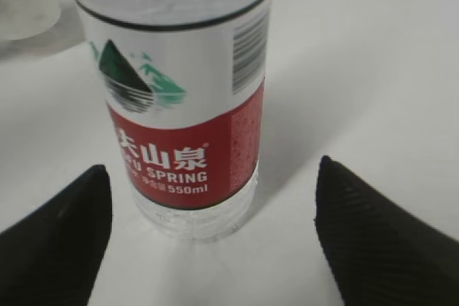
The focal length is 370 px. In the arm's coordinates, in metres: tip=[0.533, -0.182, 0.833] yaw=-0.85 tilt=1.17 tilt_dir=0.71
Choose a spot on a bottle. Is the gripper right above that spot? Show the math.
Bottle: pixel (175, 12)
Spot straight below the gripper: (206, 271)
Error right in the picture ≈ -0.011 m
Error up in the picture ≈ 0.021 m
Picture right, in the arm's axes = (cos(yaw), sin(yaw)) = (cos(-0.85), sin(-0.85)) = (0.660, -0.751)
Picture up, in the arm's axes = (-sin(yaw), cos(yaw)) = (0.751, 0.660)
Move = error right × picture right + error up × picture up = -0.011 × (0.660, -0.751) + 0.021 × (0.751, 0.660) = (0.009, 0.022) m
Goal = tip + move = (0.533, -0.182) + (0.009, 0.022) = (0.542, -0.160) m
Length of the move = √(0.009² + 0.022²) = 0.024 m
Lined up (within 0.02 m)? 0.024 ≥ 0.02, so no
